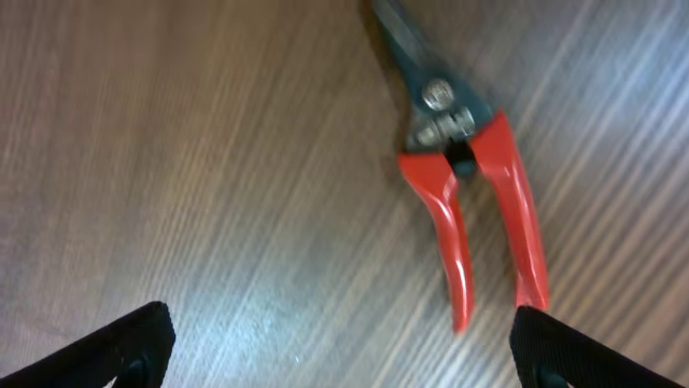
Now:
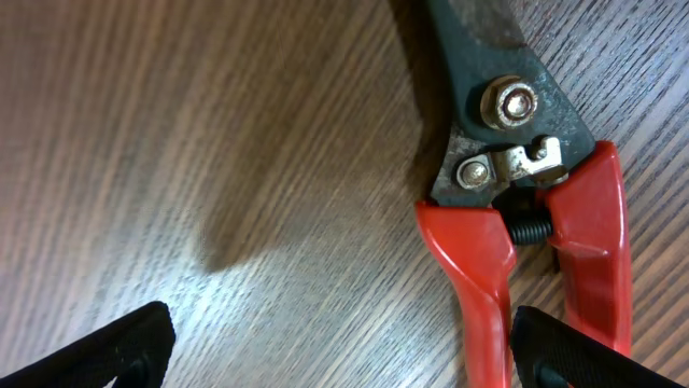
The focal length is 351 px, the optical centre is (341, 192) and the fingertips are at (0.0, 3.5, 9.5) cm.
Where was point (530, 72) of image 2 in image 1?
[447, 76]
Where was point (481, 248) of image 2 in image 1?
[434, 175]
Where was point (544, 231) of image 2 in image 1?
[472, 164]
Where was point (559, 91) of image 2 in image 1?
[467, 85]
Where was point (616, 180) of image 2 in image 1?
[509, 130]
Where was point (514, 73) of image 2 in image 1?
[438, 77]
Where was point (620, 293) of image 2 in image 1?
[521, 199]
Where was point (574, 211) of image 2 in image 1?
[486, 151]
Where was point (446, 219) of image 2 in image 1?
[413, 161]
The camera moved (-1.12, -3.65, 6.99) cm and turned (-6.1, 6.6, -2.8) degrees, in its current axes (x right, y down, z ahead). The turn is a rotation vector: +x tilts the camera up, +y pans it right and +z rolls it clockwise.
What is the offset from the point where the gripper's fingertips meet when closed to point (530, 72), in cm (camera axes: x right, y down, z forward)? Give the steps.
Same point in image 1: (447, 76)
Lens distortion: small
With the camera's turn undone = (447, 76) rotated by (6.1, -6.6, 2.8) degrees = (414, 41)
Disparity in x = 414 - 530 = -116 px
Pixels from centre = 414 - 341 = 73 px
Depth = (focal length * move right - pixels from centre * move ahead) / disparity = (351 * (-1.12) - 73 * 6.99) / (-116) = (-393.12 - 510.27) / (-116) = -903.39 / (-116) = 7.8 cm
Right of the camera = (x - centre x) * depth / focal length = (530 - 341) * 7.8 / 351 = 4.2 cm
Down from the camera = (y - centre y) * depth / focal length = (72 - 192) * 7.8 / 351 = -2.7 cm
From the fingertips = (right, down, depth) - fingertips = (4.2, -2.7, 7.8) - (0.0, 3.5, 9.5) = (4.2, -6.2, -1.7) cm
If I closed now, would that point be between the fingertips? no
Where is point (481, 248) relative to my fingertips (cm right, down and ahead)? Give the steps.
Same point in image 1: (434, 175)
Lens distortion: small
With the camera's turn undone = (434, 175) rotated by (6.1, -6.6, 2.8) degrees = (394, 142)
Disparity in y = 142 - 248 = -106 px
Pixels from centre = 142 - 192 = -50 px
Depth = (focal length * move down - pixels from centre * move ahead) / disparity = (351 * (-3.65) - (-50) * 6.99) / (-106) = (-1281.15 - (-349.5)) / (-106) = -931.65 / (-106) = 8.8 cm
Right of the camera = (x - centre x) * depth / focal length = (481 - 341) * 8.8 / 351 = 3.5 cm
Down from the camera = (y - centre y) * depth / focal length = (248 - 192) * 8.8 / 351 = 1.4 cm
From the fingertips = (right, down, depth) - fingertips = (3.5, 1.4, 8.8) - (0.0, 3.5, 9.5) = (3.5, -2.1, -0.7) cm
If I closed now, would that point be between the fingertips? no
